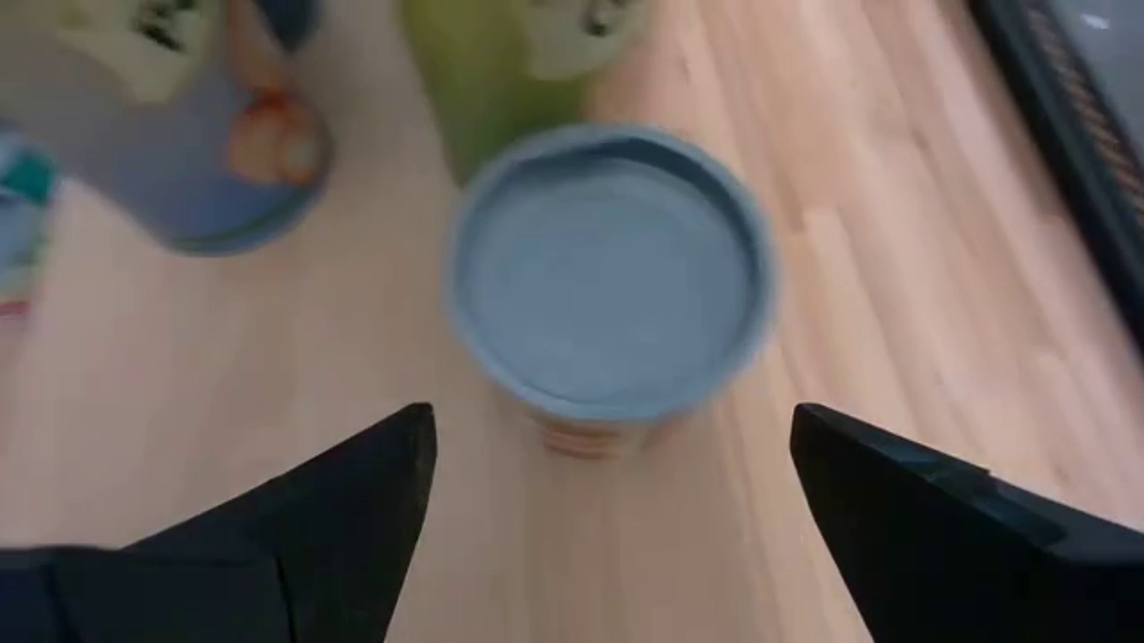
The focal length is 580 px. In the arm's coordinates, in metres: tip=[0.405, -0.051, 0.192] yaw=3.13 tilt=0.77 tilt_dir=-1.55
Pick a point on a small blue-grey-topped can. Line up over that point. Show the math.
Small blue-grey-topped can: at (608, 288)
Spot straight below the gripper: (623, 425)
Error right in the picture ≈ -0.002 m
Error up in the picture ≈ 0.026 m
Picture right, in the arm's axes = (cos(yaw), sin(yaw)) = (cos(3.13), sin(3.13)) = (-1.000, 0.012)
Picture up, in the arm's axes = (-sin(yaw), cos(yaw)) = (-0.012, -1.000)
Move = error right × picture right + error up × picture up = -0.002 × (-1.000, 0.012) + 0.026 × (-0.012, -1.000) = (0.002, -0.026) m
Target = tip + move = (0.405, -0.051) + (0.002, -0.026) = (0.407, -0.077) m
Length of the move = √(0.002² + (-0.026)²) = 0.026 m
Lined up before the move (within 0.02 m)? 0.026 ≥ 0.02, so no
